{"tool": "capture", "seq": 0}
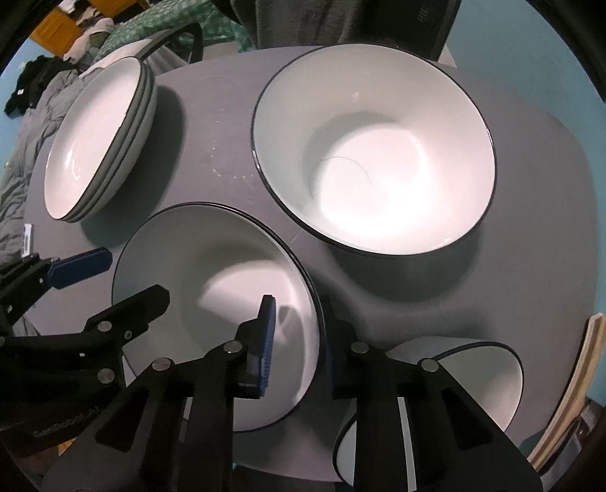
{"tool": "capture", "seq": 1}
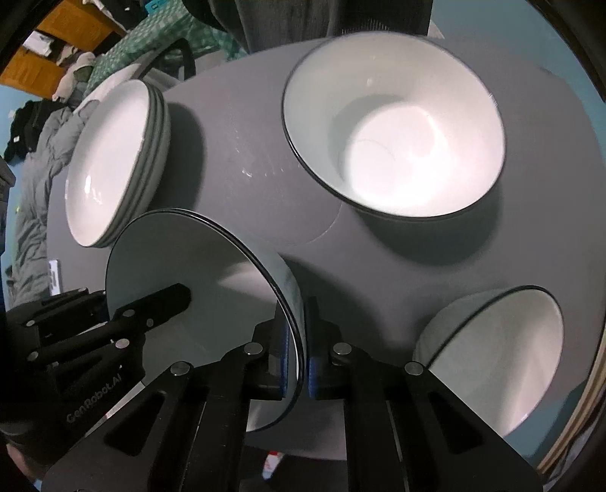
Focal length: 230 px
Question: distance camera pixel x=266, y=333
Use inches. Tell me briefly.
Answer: 3.4 in from the camera.

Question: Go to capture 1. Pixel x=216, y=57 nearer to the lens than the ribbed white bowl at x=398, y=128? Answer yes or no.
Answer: no

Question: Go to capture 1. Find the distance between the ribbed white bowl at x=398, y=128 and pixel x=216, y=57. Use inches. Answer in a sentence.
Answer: My estimate is 55.1 in.

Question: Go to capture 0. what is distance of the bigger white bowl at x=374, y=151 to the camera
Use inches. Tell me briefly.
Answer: Roughly 5.4 in from the viewpoint.

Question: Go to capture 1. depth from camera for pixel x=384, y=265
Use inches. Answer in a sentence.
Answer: The depth is 6.3 in.

